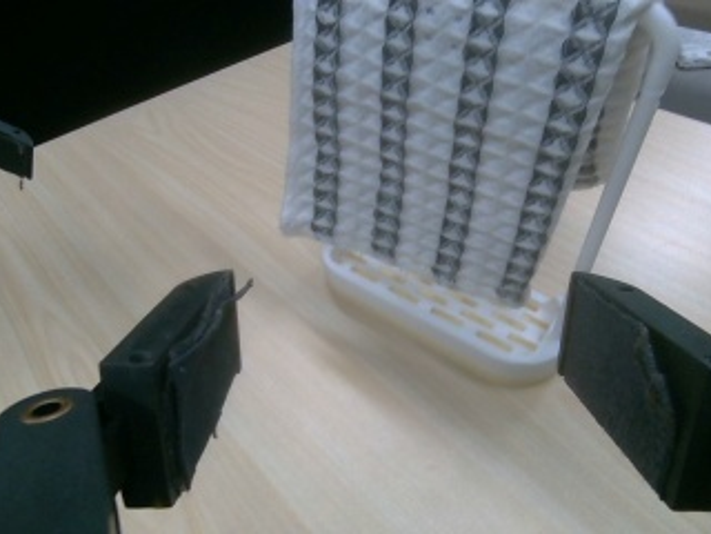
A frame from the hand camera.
1. From this vantage point, how far off is pixel (649, 163)? I need it in cm. Round it. Tell me briefly.
I'd estimate 41 cm.
2. i need the depth for pixel (318, 488)
I need it in cm. Round it. Tell me briefly.
It's roughly 24 cm from the lens.
3. From where this photo was taken, how far away is the cloth at (452, 123)? I need it in cm. Round it. Tell me briefly.
Close to 20 cm.
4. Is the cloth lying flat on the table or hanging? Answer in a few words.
Hanging over a rack
5. Range to pixel (494, 310)? I need it in cm. Round it. Tell me briefly.
Approximately 30 cm.
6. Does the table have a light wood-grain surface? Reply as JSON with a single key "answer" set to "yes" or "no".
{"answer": "yes"}
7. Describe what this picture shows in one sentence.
A white cloth with dark grey stripes hangs on a white rack with a slotted base on a light wooden table, with the dark jaws of a gripper on either side in the foreground.
